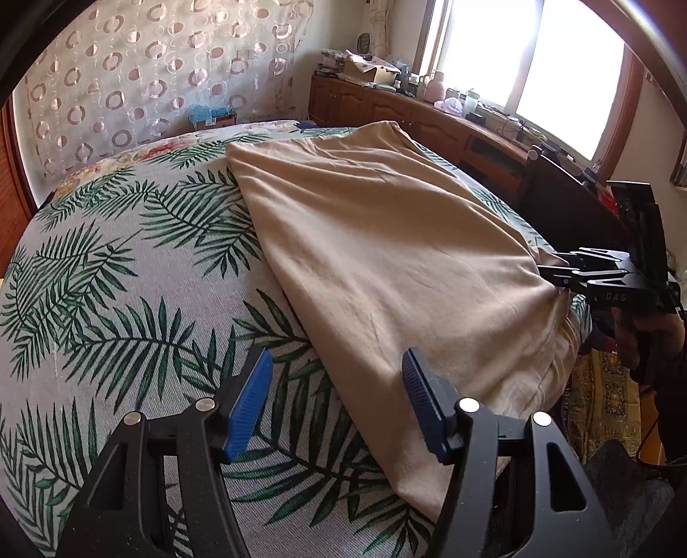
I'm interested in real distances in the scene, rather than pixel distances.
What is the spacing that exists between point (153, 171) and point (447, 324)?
1.179 ft

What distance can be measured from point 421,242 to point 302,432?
16.2 centimetres

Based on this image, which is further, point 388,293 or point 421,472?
point 388,293

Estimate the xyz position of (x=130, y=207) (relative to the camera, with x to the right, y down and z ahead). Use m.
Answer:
(-0.209, -0.082, 0.201)

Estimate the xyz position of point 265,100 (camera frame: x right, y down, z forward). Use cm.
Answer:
(-55.2, -147.9, 165.1)

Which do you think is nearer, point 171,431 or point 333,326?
point 171,431

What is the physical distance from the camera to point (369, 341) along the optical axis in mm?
137

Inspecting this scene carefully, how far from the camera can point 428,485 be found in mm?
95

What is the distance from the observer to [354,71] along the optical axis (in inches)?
54.41

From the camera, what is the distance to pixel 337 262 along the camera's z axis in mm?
176

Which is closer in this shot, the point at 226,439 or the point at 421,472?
the point at 226,439

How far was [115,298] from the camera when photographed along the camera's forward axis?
0.456 ft

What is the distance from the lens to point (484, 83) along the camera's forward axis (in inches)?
45.22

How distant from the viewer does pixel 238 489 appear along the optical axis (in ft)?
0.300

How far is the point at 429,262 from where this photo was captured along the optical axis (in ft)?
0.617

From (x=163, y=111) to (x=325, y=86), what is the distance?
1.244m

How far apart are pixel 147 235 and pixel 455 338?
0.245 m
